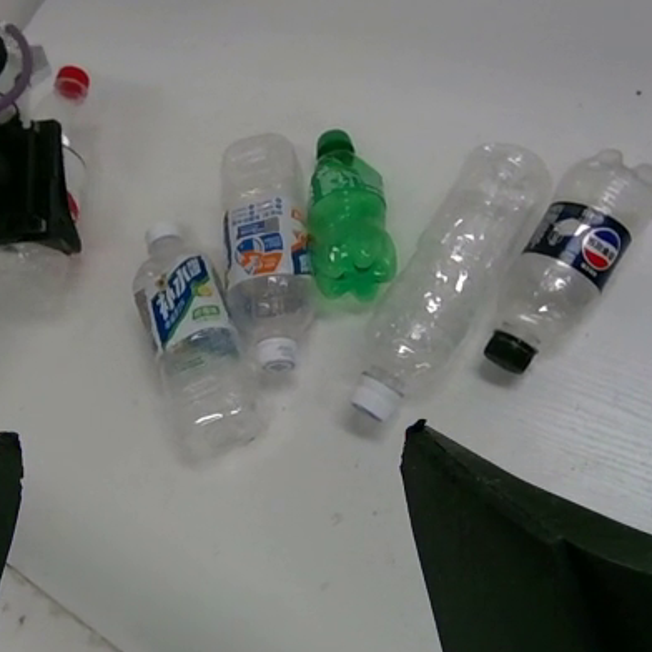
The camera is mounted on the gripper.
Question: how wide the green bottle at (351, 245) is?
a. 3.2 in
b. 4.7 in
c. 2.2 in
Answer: c. 2.2 in

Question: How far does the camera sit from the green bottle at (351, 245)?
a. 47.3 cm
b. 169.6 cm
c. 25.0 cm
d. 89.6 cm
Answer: a. 47.3 cm

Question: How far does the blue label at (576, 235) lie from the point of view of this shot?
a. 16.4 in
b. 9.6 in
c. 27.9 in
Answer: a. 16.4 in

